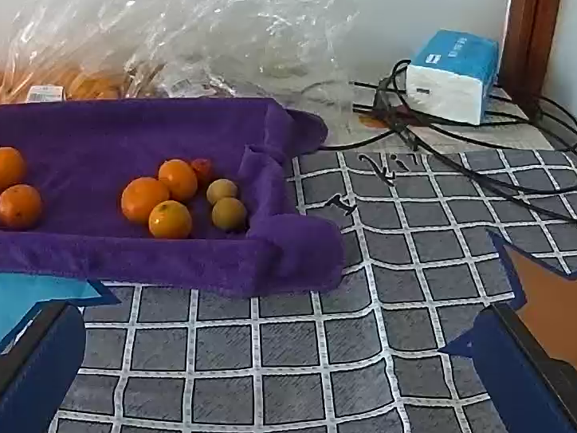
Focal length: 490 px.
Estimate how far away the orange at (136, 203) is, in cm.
39.2
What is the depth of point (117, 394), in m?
0.271
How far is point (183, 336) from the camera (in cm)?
30.9
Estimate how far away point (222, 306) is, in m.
0.329
